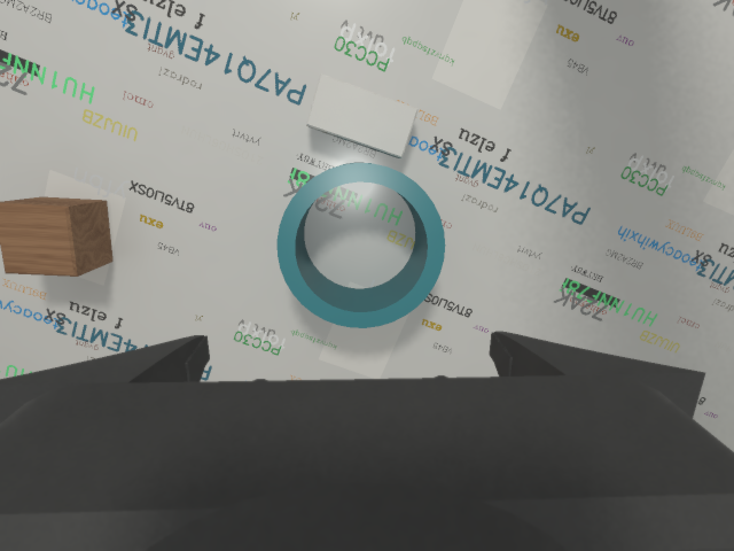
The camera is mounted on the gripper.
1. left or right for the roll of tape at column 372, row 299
The roll of tape at column 372, row 299? right.
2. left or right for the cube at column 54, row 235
The cube at column 54, row 235? left.
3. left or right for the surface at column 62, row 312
The surface at column 62, row 312? left.
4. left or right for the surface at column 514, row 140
The surface at column 514, row 140? right.
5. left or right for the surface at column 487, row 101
The surface at column 487, row 101? right.
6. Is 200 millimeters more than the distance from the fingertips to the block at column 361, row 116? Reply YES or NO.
YES.
